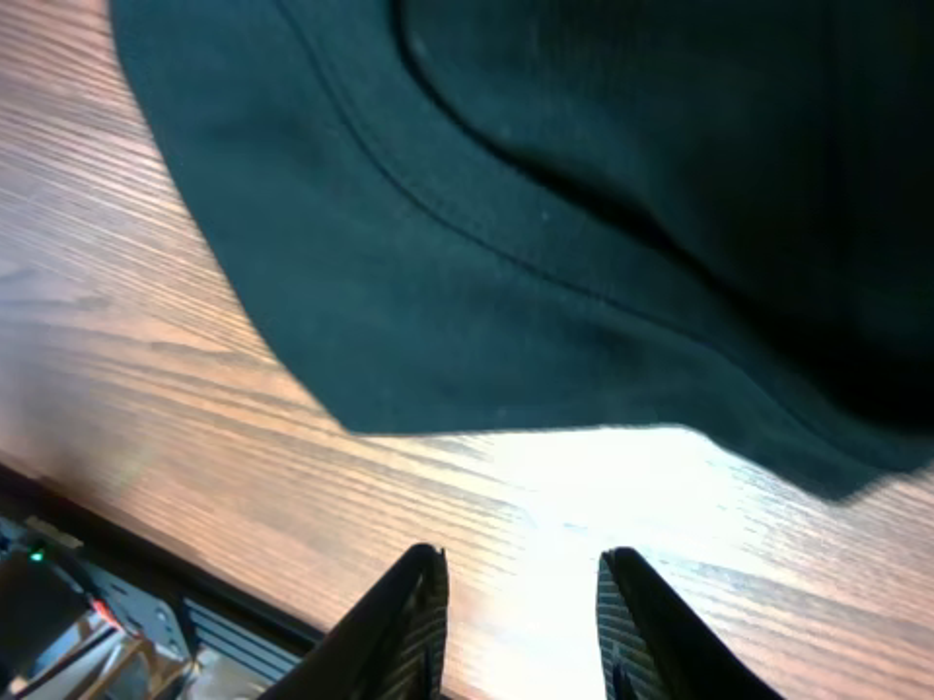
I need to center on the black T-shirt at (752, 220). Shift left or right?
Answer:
Right, no doubt.
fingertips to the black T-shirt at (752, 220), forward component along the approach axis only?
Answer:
Looks like 75 mm.
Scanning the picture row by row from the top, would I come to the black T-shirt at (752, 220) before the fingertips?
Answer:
Yes.
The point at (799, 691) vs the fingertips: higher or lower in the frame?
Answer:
The point at (799, 691) is lower in the frame.
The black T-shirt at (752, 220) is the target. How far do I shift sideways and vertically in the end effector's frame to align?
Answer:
It's 54 mm right and 37 mm up.
